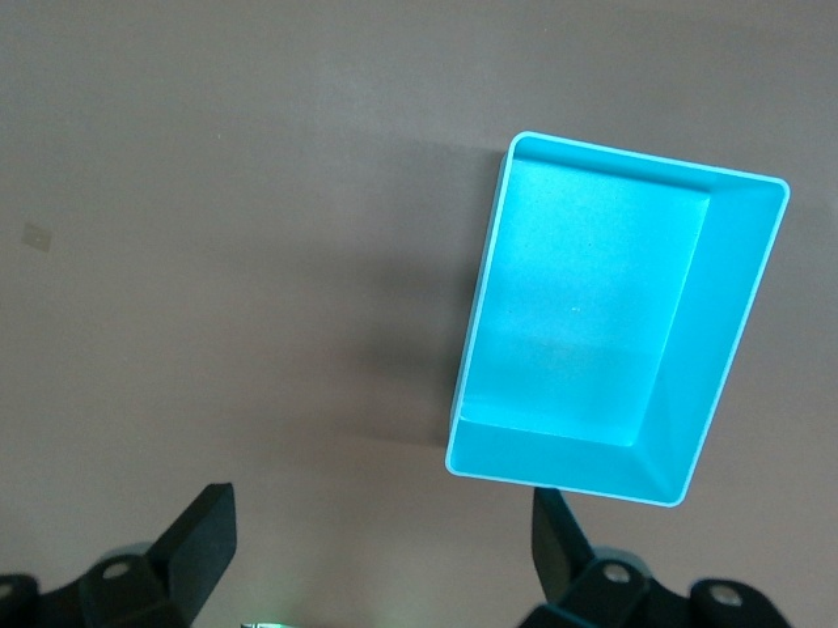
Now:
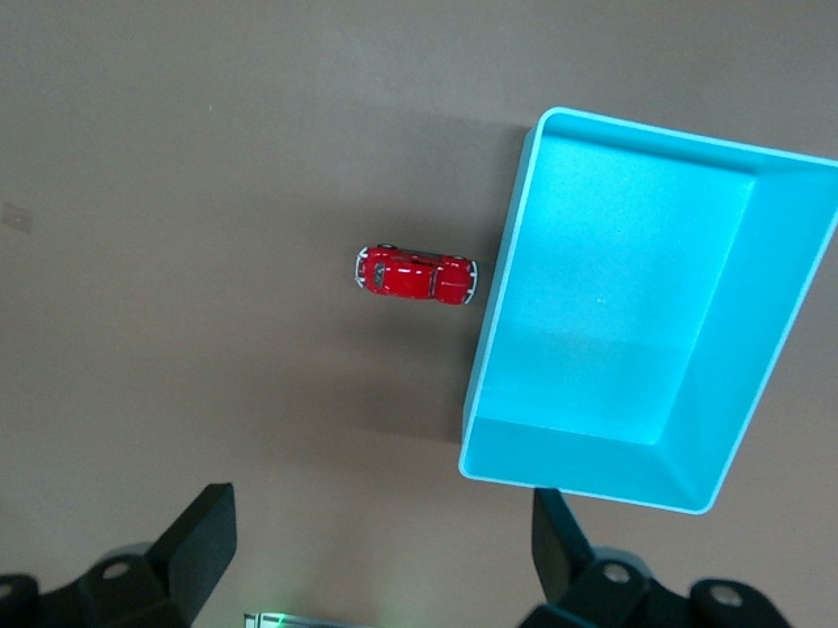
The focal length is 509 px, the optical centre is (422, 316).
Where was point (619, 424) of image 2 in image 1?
[598, 427]
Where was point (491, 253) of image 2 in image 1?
[472, 268]
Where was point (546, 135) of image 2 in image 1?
[518, 157]
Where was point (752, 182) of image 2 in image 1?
[707, 199]
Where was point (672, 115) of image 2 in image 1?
[632, 141]
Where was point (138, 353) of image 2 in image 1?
[144, 364]
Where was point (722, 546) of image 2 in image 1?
[701, 546]
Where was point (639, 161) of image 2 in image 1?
[605, 182]
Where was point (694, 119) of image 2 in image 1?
[652, 145]
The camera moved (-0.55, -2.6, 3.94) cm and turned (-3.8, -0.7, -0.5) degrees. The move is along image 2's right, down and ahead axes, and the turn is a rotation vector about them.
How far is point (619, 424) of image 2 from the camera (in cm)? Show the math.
In image 1: (598, 427)
Lens distortion: small
Without the rotation = (598, 427) rotated by (3.8, 0.7, 0.5) degrees = (602, 394)
Disparity in y = 394 - 424 = -30 px
Pixels from centre = 394 - 316 = 78 px
Depth = (focal length * move down - pixels from centre * move ahead) / disparity = (509 * (-2.6) - 78 * 3.94) / (-30) = (-1323.4 - 307.32) / (-30) = -1630.72 / (-30) = 54.4 cm
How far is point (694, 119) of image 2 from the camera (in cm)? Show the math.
In image 1: (652, 145)
Lens distortion: small
Without the rotation = (652, 145) rotated by (3.8, 0.7, 0.5) degrees = (667, 108)
Disparity in x = 667 - 694 = -27 px
Pixels from centre = 667 - 422 = 245 px
Depth = (focal length * move right - pixels from centre * move ahead) / disparity = (509 * (-0.55) - 245 * 3.94) / (-27) = (-279.95 - 965.3) / (-27) = -1245.25 / (-27) = 46.1 cm
